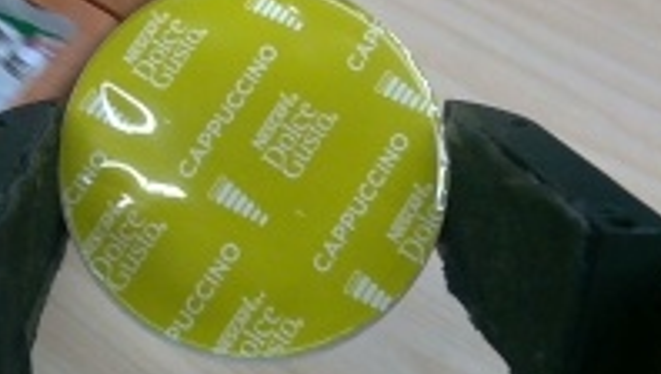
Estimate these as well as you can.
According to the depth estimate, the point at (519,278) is 0.08 m from the camera.
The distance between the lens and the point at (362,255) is 0.09 m.
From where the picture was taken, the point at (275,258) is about 0.09 m away.
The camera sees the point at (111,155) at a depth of 0.09 m.
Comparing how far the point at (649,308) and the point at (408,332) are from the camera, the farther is the point at (408,332).
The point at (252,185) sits 0.09 m from the camera.
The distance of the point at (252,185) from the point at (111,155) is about 0.02 m.
